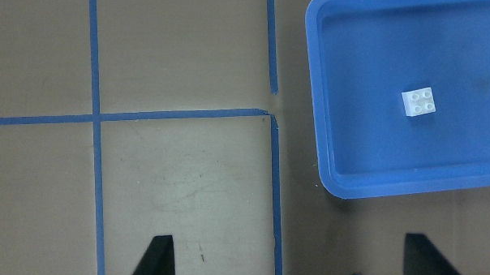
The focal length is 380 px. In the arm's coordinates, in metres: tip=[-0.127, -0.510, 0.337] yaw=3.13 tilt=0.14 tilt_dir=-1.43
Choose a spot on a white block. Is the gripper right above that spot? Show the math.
White block: at (419, 102)
Spot straight below the gripper: (278, 151)
Offset right in the picture ≈ 0.181 m
Offset up in the picture ≈ 0.062 m
Picture right, in the arm's axes = (cos(yaw), sin(yaw)) = (cos(3.13), sin(3.13)) = (-1.000, 0.012)
Picture up, in the arm's axes = (-sin(yaw), cos(yaw)) = (-0.012, -1.000)
Move = offset right × picture right + offset up × picture up = 0.181 × (-1.000, 0.012) + 0.062 × (-0.012, -1.000) = (-0.182, -0.060) m
New position = tip + move = (-0.127, -0.510) + (-0.182, -0.060) = (-0.309, -0.570) m
Length of the move = √((-0.182)² + (-0.060)²) = 0.192 m
Lined up (within 0.02 m)? 0.192 ≥ 0.02, so no
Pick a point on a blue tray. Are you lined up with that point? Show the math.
Blue tray: at (444, 35)
Spot straight below the gripper: (278, 151)
Offset right in the picture ≈ 0.224 m
Offset up in the picture ≈ 0.152 m
Picture right, in the arm's axes = (cos(yaw), sin(yaw)) = (cos(3.13), sin(3.13)) = (-1.000, 0.012)
Picture up, in the arm's axes = (-sin(yaw), cos(yaw)) = (-0.012, -1.000)
Move = offset right × picture right + offset up × picture up = 0.224 × (-1.000, 0.012) + 0.152 × (-0.012, -1.000) = (-0.226, -0.149) m
New position = tip + move = (-0.127, -0.510) + (-0.226, -0.149) = (-0.353, -0.659) m
Length of the move = √((-0.226)² + (-0.149)²) = 0.271 m
Lined up (within 0.02 m)? 0.271 ≥ 0.02, so no
